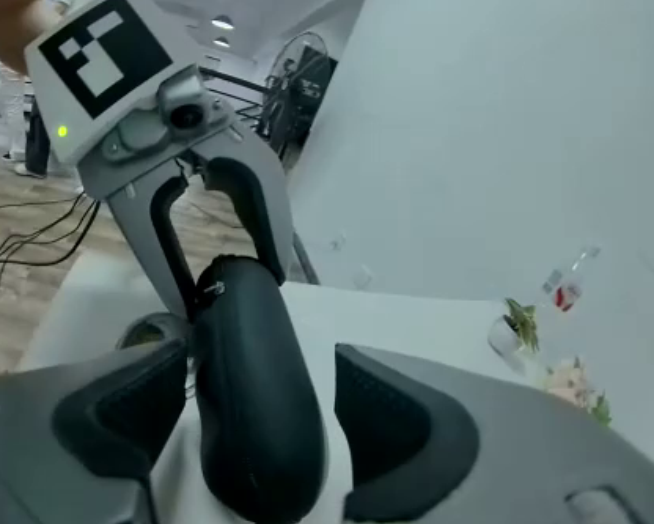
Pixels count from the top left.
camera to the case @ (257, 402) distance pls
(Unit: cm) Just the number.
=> 7.7
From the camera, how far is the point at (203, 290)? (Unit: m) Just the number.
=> 0.128
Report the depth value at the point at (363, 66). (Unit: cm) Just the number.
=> 126.3
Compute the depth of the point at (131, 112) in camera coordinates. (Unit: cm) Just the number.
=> 8.5
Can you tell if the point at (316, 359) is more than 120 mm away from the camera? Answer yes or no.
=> Yes.
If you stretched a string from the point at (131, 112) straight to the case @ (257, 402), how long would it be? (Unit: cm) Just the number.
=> 15.4
